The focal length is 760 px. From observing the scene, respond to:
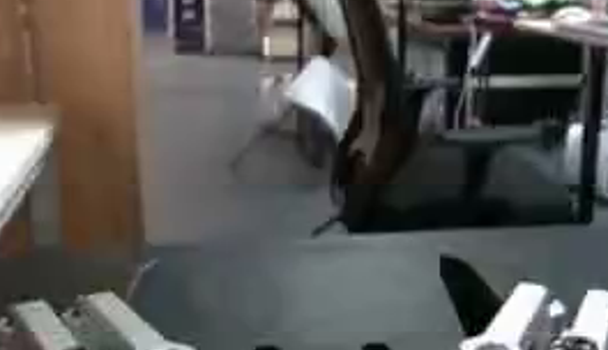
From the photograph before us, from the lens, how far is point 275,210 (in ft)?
10.34

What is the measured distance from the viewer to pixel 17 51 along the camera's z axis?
128.4 centimetres

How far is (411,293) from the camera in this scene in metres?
0.57

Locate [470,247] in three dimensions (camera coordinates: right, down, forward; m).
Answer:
(0.138, 0.059, 0.648)

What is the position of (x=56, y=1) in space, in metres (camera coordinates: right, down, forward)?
(-0.405, -0.284, 1.202)

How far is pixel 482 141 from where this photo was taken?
5.512 ft

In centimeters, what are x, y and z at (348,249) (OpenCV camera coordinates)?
(3.6, 6.0, 63.6)

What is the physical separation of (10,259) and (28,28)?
778 millimetres

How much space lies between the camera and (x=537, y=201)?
1813 millimetres

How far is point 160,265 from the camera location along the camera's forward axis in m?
0.61

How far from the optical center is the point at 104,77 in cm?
114.2

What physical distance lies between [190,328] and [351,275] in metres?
0.14

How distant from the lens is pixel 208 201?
3.26 meters

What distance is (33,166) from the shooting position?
981mm

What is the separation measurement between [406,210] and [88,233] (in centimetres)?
80.2
